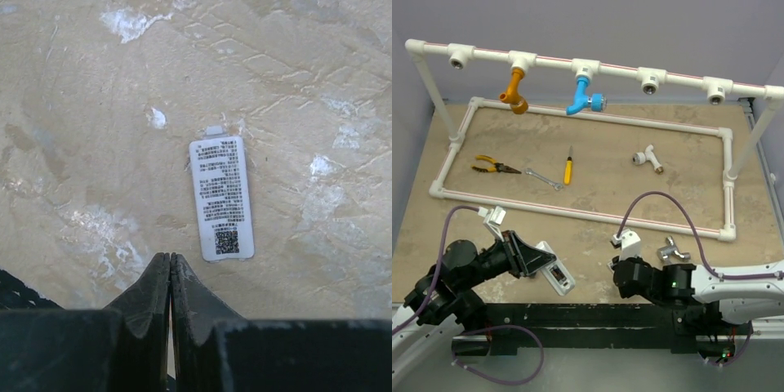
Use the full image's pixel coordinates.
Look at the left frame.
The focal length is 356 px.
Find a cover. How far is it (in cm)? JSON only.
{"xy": [221, 198], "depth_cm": 16.2}
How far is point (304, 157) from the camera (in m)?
0.157
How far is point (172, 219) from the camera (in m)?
0.170
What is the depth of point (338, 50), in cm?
15.1
